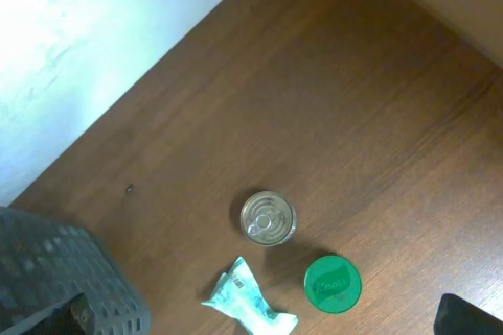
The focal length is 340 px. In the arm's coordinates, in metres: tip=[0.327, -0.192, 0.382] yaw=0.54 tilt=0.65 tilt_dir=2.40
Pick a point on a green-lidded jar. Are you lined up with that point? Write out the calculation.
Green-lidded jar: at (333, 281)
Going straight down, the gripper lands at: (322, 267)
Error right in the picture ≈ 0.010 m
Error up in the picture ≈ -0.016 m
Picture right, in the arm's axes = (cos(yaw), sin(yaw)) = (cos(0.54), sin(0.54)) = (0.858, 0.514)
Picture up, in the arm's axes = (-sin(yaw), cos(yaw)) = (-0.514, 0.858)
Move = error right × picture right + error up × picture up = 0.010 × (0.858, 0.514) + (-0.016) × (-0.514, 0.858) = (0.017, -0.009) m
New position = tip + move = (0.327, -0.192) + (0.017, -0.009) = (0.344, -0.201) m
Length of the move = √(0.017² + (-0.009)²) = 0.019 m
Lined up (within 0.02 m)? 0.019 < 0.02, so yes
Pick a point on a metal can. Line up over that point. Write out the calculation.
Metal can: at (267, 212)
Going straight down, the gripper lands at: (322, 267)
Error right in the picture ≈ -0.078 m
Error up in the picture ≈ 0.071 m
Picture right, in the arm's axes = (cos(yaw), sin(yaw)) = (cos(0.54), sin(0.54)) = (0.858, 0.514)
Picture up, in the arm's axes = (-sin(yaw), cos(yaw)) = (-0.514, 0.858)
Move = error right × picture right + error up × picture up = -0.078 × (0.858, 0.514) + 0.071 × (-0.514, 0.858) = (-0.103, 0.021) m
New position = tip + move = (0.327, -0.192) + (-0.103, 0.021) = (0.224, -0.171) m
Length of the move = √((-0.103)² + 0.021²) = 0.105 m
Lined up before moving (within 0.02 m)? 0.105 ≥ 0.02, so no
